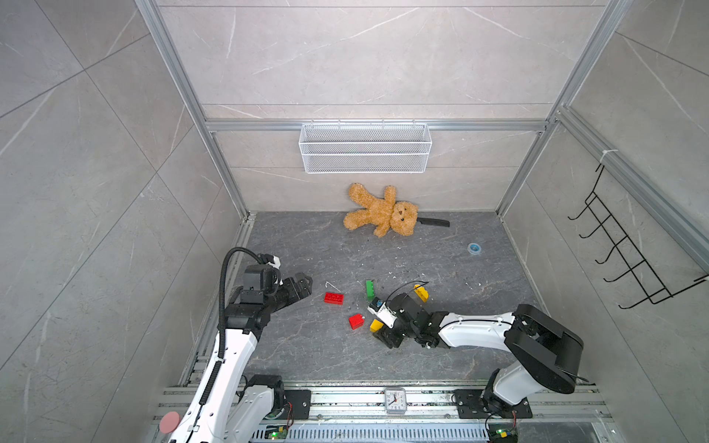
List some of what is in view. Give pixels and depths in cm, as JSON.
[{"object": "black comb", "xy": [435, 222], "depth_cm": 119.6}, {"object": "brown teddy bear", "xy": [386, 213], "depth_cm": 113.4}, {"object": "blue tape roll", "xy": [474, 249], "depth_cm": 110.3}, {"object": "small white clock", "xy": [396, 399], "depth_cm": 74.7}]
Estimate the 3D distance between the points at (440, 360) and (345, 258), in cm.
49.3
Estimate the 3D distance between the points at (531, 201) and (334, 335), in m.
0.916
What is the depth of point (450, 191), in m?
1.189
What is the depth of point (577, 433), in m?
0.717
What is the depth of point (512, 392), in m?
0.600
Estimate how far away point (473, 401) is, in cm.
75.4
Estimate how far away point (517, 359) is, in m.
0.473
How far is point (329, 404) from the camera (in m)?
0.764
